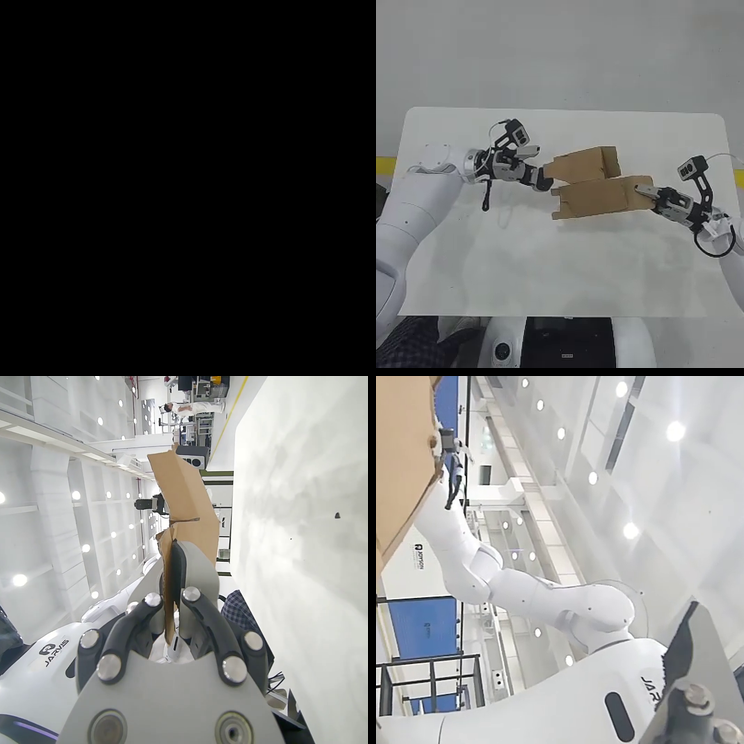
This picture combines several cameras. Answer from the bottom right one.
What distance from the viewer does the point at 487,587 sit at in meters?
0.66

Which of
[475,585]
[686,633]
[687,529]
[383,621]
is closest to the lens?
[686,633]

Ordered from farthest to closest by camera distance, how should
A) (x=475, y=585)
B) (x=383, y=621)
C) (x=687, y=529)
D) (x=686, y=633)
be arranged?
(x=687, y=529)
(x=383, y=621)
(x=475, y=585)
(x=686, y=633)

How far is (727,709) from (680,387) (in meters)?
5.36

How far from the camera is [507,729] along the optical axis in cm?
47.3

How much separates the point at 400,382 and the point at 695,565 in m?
5.05

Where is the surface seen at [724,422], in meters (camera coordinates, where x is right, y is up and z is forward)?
(1.970, 1.646, 4.363)

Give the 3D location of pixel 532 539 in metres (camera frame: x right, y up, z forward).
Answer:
(-0.577, 0.411, 6.922)

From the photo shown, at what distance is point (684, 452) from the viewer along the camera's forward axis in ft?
15.52

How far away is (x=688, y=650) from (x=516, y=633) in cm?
601.9

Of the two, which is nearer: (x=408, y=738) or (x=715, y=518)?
(x=408, y=738)

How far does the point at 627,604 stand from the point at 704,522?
4367 millimetres

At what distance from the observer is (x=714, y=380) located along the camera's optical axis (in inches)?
170.06

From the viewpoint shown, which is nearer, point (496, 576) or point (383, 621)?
point (496, 576)

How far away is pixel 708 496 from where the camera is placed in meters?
4.55

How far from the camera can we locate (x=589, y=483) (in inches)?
251.45

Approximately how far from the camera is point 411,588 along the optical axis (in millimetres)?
4024

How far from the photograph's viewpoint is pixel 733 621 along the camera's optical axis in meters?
4.45

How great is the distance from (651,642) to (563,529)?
612.2cm

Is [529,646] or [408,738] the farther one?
[529,646]

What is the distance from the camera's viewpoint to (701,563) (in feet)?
15.62

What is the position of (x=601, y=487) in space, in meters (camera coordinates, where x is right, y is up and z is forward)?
(0.708, 1.255, 6.025)

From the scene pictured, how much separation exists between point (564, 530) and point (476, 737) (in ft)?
20.44
